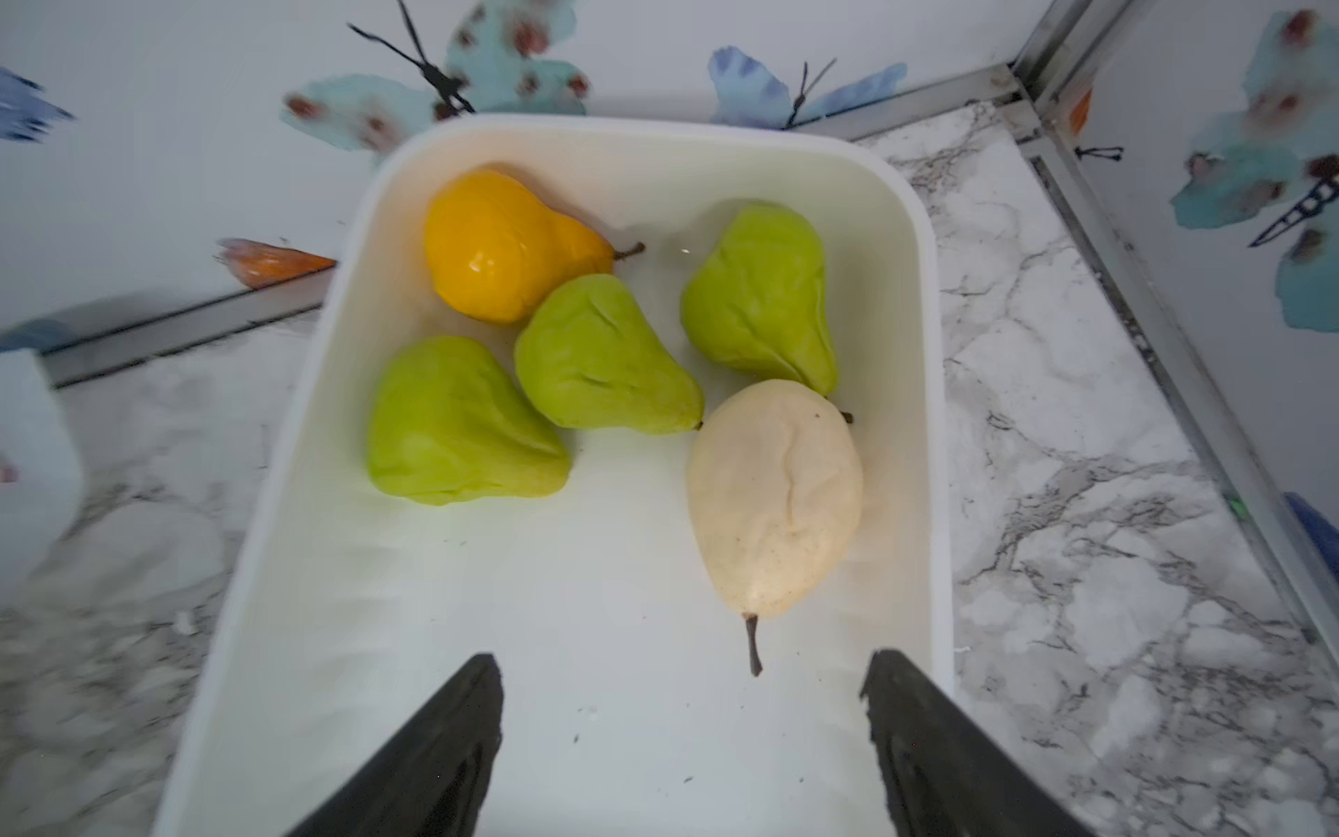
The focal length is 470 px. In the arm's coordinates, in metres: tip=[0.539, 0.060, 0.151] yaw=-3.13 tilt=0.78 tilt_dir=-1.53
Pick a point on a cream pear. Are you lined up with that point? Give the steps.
Cream pear: pixel (776, 492)
Where the gripper would land if lowered straight down: (682, 625)
Error right in the image ≈ 0.036 m
Error up in the image ≈ 0.047 m
Image right, in the arm's axes = (cos(yaw), sin(yaw)) = (cos(-3.13), sin(-3.13)) = (-1.000, -0.012)
Image up, in the arm's axes = (-sin(yaw), cos(yaw)) = (0.012, -1.000)
Move = error right * image right + error up * image up = 0.036 * (-1.000, -0.012) + 0.047 * (0.012, -1.000) = (-0.035, -0.047) m
New position = tip + move = (0.539, 0.060) + (-0.035, -0.047) = (0.504, 0.013) m
Distance to move = sqrt((-0.035)^2 + (-0.047)^2) = 0.059 m
Lined up (within 0.02 m)? 0.059 >= 0.02, so no
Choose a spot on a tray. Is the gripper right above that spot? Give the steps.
Tray: pixel (325, 580)
Where the gripper would land if lowered straight down: (682, 625)
Error right in the image ≈ -0.151 m
Error up in the image ≈ 0.017 m
Image right, in the arm's axes = (cos(yaw), sin(yaw)) = (cos(-3.13), sin(-3.13)) = (-1.000, -0.012)
Image up, in the arm's axes = (-sin(yaw), cos(yaw)) = (0.012, -1.000)
Move = error right * image right + error up * image up = -0.151 * (-1.000, -0.012) + 0.017 * (0.012, -1.000) = (0.151, -0.015) m
New position = tip + move = (0.539, 0.060) + (0.151, -0.015) = (0.690, 0.045) m
Distance to move = sqrt(0.151^2 + (-0.015)^2) = 0.152 m
Lined up (within 0.02 m)? 0.152 >= 0.02, so no
